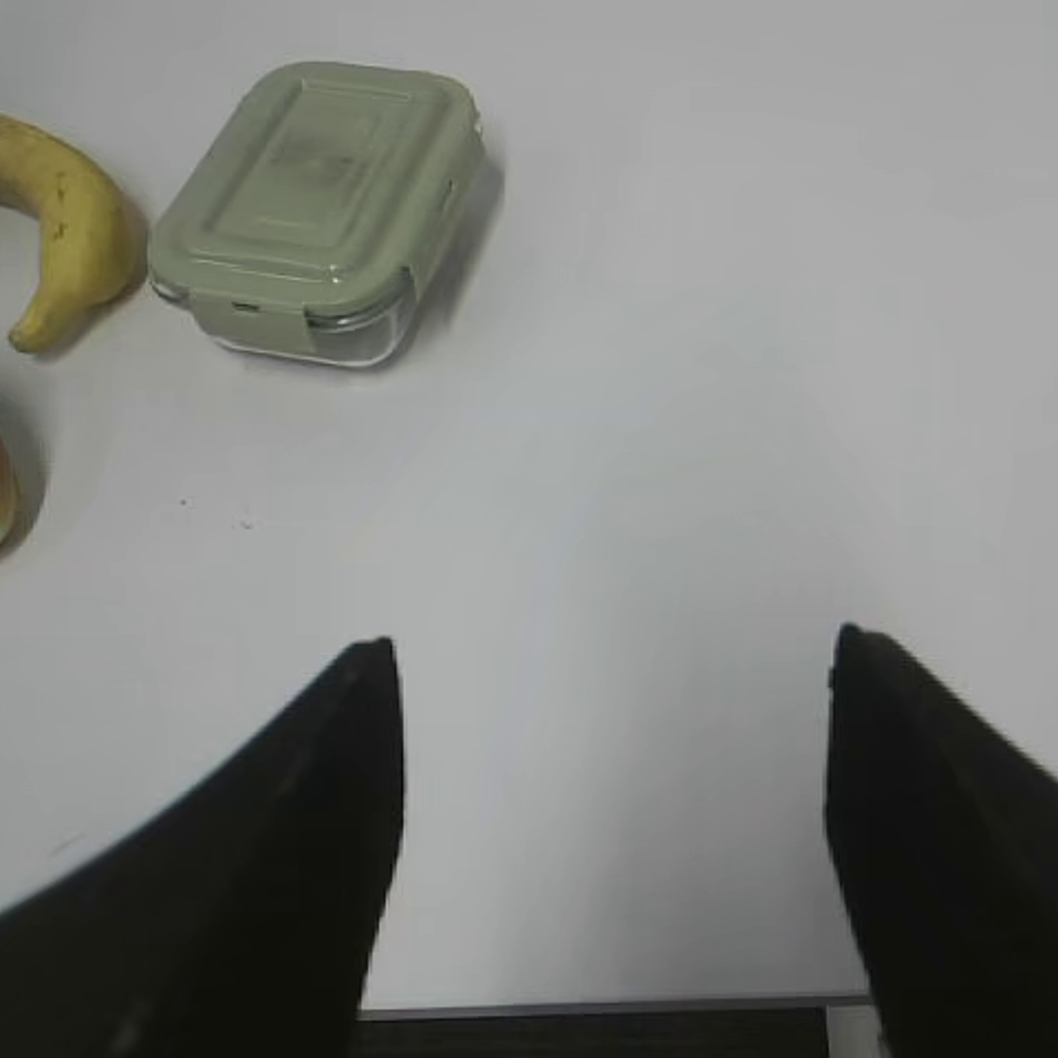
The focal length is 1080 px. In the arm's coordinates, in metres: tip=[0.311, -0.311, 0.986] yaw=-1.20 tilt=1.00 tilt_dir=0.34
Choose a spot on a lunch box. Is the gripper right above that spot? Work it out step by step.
Lunch box: at (322, 203)
Going straight down, the gripper lands at: (563, 1000)
Gap right in the picture ≈ -0.094 m
Gap up in the picture ≈ 0.266 m
Picture right, in the arm's axes = (cos(yaw), sin(yaw)) = (cos(-1.20), sin(-1.20)) = (0.362, -0.932)
Picture up, in the arm's axes = (-sin(yaw), cos(yaw)) = (0.932, 0.362)
Move = gap right × picture right + gap up × picture up = -0.094 × (0.362, -0.932) + 0.266 × (0.932, 0.362) = (0.214, 0.184) m
Goal = tip + move = (0.311, -0.311) + (0.214, 0.184) = (0.525, -0.127) m
Length of the move = √(0.214² + 0.184²) = 0.282 m
Lined up (within 0.02 m)? 0.282 ≥ 0.02, so no
